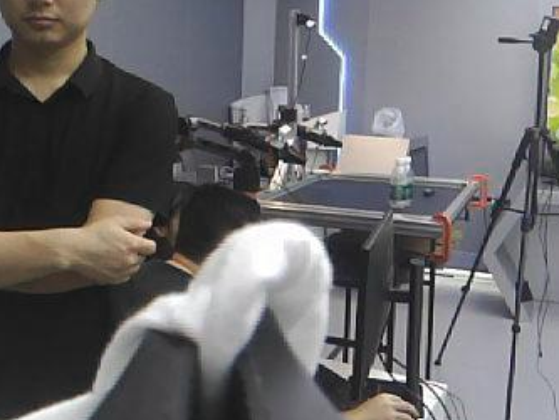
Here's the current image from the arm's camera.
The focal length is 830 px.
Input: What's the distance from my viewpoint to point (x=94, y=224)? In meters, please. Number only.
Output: 1.14
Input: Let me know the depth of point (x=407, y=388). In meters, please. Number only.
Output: 2.18
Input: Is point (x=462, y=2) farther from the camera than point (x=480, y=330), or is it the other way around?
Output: point (x=462, y=2)
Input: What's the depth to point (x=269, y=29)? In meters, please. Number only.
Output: 5.53
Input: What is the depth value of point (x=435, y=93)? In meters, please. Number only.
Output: 5.25
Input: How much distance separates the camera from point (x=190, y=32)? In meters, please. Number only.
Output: 4.83
